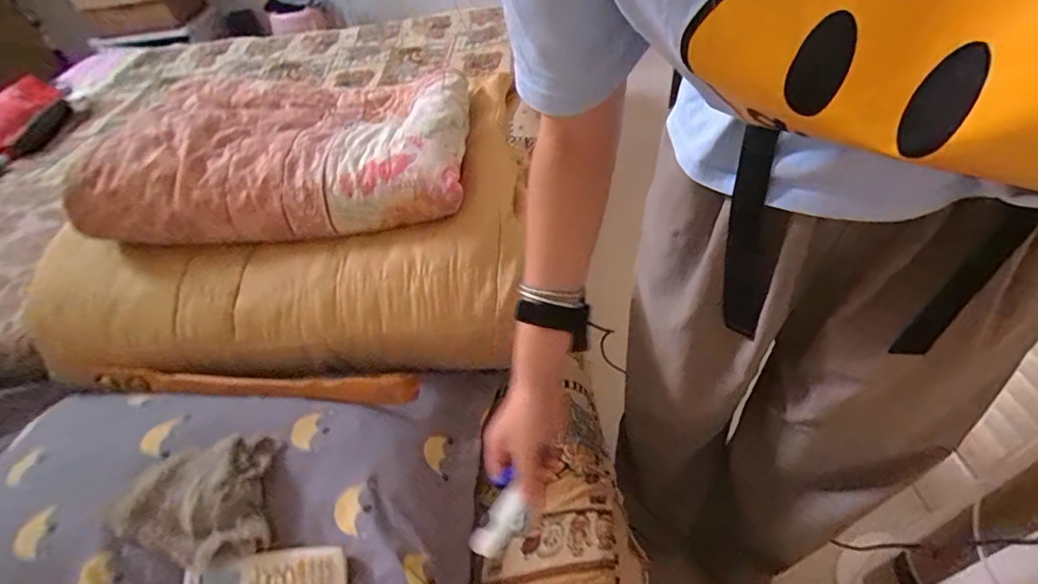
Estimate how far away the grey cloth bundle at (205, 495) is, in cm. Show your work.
Endpoints: (108, 514), (281, 449)
Physical size ≈ 18.9 cm
Size in the image = sqrt((281 - 108)^2 + (514 - 449)^2) = 185 px
Focal length ≈ 490 px
Depth = focal length * physical size / size in the image = 490 * 18.9 / 185 = 50.1 cm
